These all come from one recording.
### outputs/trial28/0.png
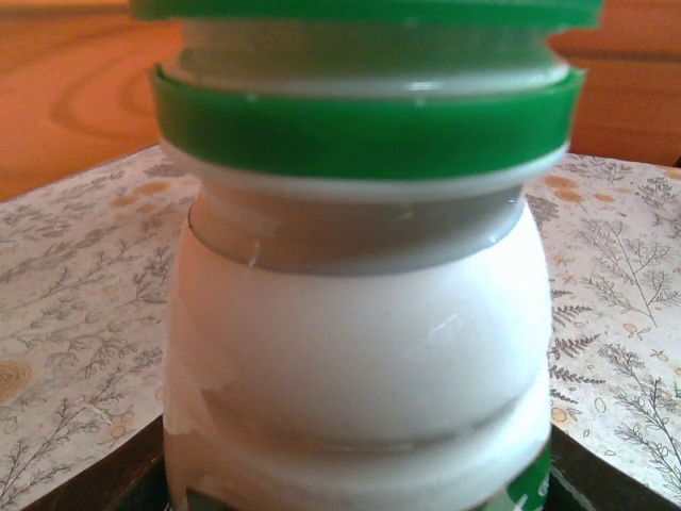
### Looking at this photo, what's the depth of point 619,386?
0.240 m

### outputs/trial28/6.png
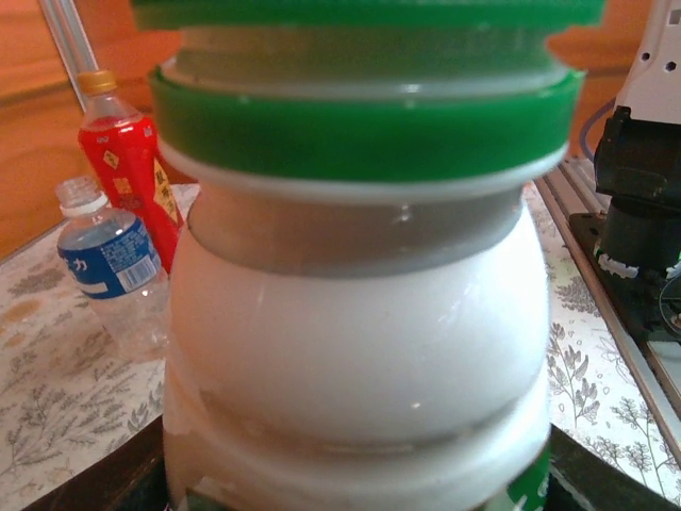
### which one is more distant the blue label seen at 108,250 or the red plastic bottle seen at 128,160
the red plastic bottle

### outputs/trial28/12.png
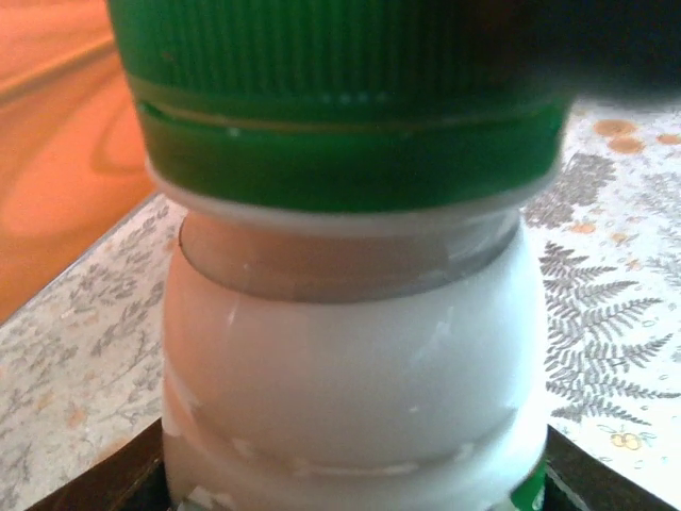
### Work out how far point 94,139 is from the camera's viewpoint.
0.558 m

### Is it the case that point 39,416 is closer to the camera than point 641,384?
no

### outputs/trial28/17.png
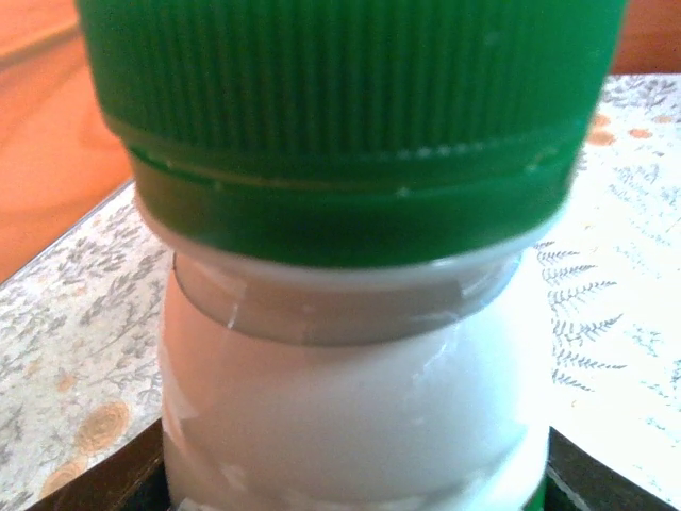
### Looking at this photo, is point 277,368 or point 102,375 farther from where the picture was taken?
point 102,375

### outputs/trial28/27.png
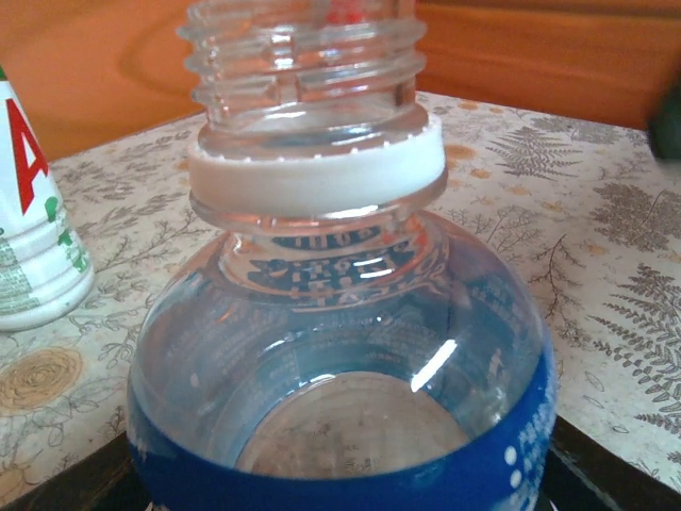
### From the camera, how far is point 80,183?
0.376 m

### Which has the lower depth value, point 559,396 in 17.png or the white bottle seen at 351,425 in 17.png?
the white bottle seen at 351,425 in 17.png

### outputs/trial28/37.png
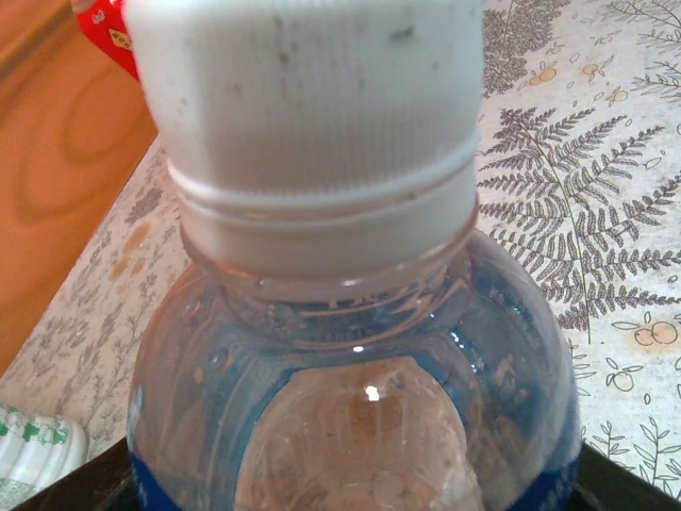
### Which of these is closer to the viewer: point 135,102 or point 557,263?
point 557,263

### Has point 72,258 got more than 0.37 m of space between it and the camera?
yes

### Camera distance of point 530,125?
0.246 m

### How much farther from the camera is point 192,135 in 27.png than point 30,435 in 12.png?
0.154 m

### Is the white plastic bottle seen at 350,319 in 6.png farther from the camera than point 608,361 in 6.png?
no

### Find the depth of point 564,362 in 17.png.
0.268 m

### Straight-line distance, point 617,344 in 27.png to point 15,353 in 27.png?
0.321 m

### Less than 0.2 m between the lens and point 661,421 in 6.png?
no

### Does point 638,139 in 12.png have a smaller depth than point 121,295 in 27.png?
no

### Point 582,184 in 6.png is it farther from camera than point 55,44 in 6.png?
no

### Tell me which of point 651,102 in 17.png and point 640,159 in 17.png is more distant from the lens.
point 651,102 in 17.png

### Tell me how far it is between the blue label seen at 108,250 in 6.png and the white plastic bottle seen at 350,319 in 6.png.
0.305 m

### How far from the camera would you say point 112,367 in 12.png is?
0.357 m

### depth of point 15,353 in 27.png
0.214 m

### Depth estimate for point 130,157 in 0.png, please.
0.580 m

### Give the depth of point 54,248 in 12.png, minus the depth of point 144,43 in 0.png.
-0.098 m

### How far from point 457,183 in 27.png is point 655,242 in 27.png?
0.160 m

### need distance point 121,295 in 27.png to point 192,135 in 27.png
0.279 m

